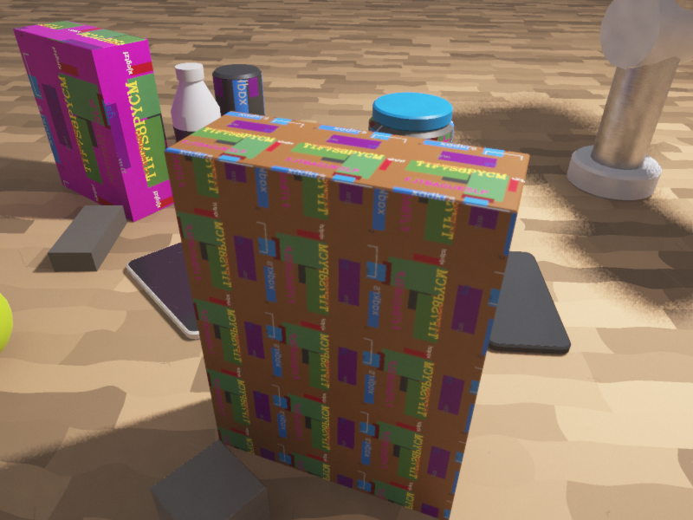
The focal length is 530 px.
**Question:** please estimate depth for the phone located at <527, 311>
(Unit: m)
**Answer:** 0.476

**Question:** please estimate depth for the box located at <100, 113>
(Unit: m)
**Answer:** 0.548

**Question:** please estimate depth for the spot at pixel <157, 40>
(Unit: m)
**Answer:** 1.397

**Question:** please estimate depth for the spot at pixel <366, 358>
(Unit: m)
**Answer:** 0.270

